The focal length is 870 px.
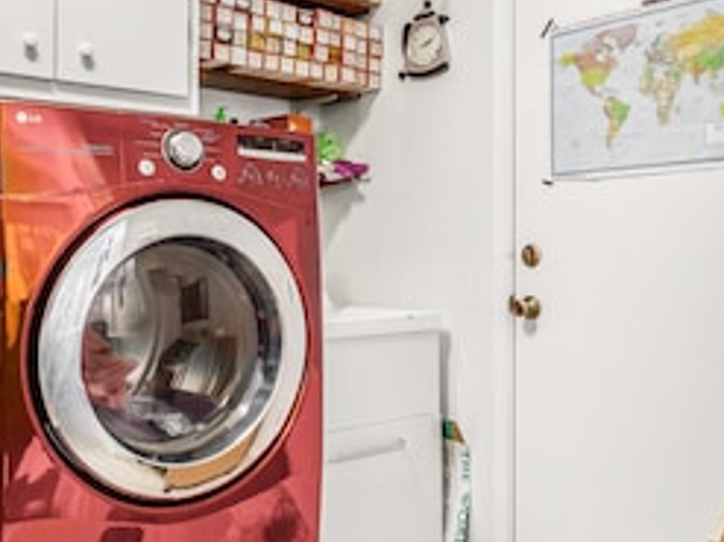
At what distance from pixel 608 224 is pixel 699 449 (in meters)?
0.58

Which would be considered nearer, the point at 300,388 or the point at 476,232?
the point at 300,388

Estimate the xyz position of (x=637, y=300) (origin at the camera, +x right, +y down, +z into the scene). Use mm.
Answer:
(674, 71, 2196)

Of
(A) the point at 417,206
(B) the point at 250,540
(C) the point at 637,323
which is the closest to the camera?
(B) the point at 250,540

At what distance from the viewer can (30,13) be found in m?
1.91

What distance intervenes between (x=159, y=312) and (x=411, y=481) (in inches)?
44.4

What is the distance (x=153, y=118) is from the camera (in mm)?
1518

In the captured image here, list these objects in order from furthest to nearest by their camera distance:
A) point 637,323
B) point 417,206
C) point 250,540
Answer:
1. point 417,206
2. point 637,323
3. point 250,540

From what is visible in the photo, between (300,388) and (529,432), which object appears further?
(529,432)

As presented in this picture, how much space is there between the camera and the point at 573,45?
2.32 metres

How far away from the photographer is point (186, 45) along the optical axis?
218 centimetres

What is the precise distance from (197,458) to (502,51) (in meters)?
1.48

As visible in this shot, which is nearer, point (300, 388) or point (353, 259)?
point (300, 388)

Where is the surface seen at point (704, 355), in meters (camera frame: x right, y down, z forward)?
(0.79, 0.20, 2.08)

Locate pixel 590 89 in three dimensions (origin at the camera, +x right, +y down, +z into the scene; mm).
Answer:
(584, -470, 2284)

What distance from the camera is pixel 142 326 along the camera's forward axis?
1.60 metres

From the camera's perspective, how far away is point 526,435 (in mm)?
2448

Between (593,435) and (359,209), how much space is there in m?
1.08

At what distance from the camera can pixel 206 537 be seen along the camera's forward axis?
157 centimetres

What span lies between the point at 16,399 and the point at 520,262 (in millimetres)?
1502

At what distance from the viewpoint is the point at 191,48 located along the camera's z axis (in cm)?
219

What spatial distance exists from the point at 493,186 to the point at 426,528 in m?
1.00

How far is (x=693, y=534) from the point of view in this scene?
2.10 metres
